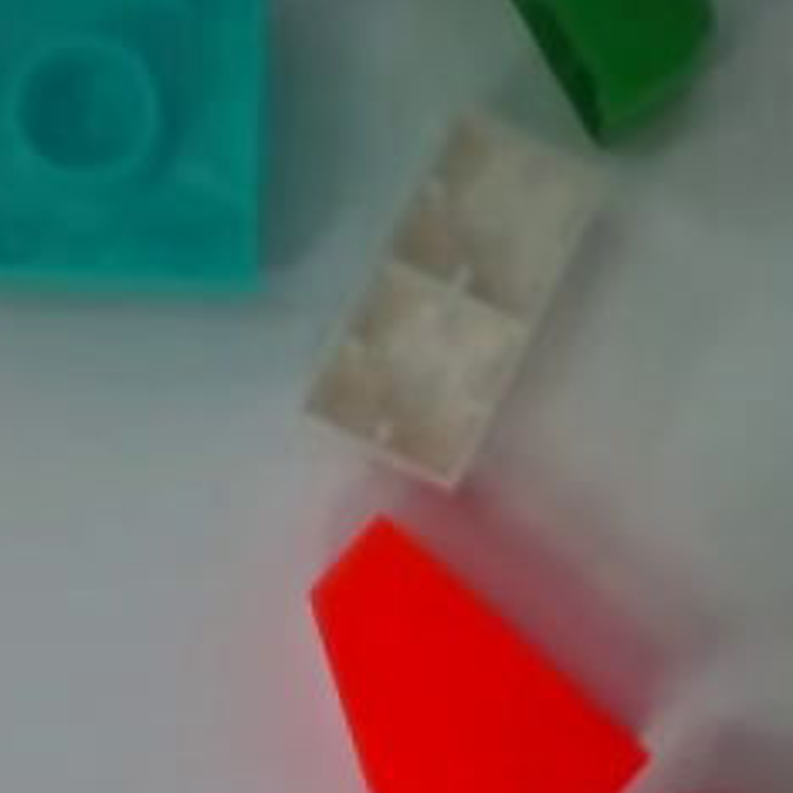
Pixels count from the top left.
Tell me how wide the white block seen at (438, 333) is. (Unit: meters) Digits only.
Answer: 0.015
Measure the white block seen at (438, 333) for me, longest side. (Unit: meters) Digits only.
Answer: 0.031
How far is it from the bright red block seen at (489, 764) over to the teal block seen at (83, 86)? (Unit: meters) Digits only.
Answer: 0.070
